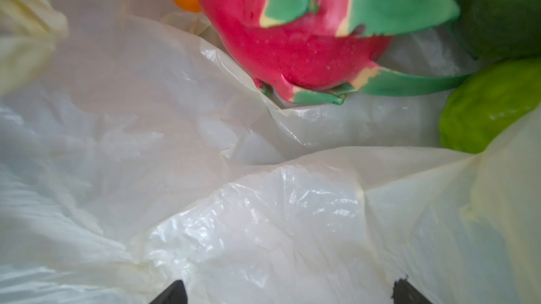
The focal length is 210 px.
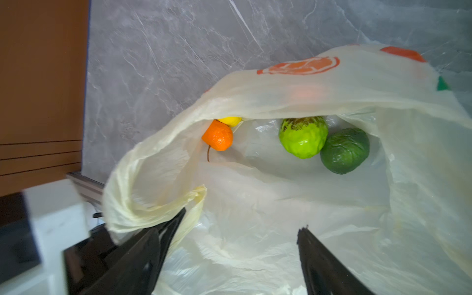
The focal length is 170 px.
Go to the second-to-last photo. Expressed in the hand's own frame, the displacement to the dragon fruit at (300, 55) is 0.006 m right, 0.089 m up and 0.059 m forward.
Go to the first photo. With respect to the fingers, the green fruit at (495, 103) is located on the right.
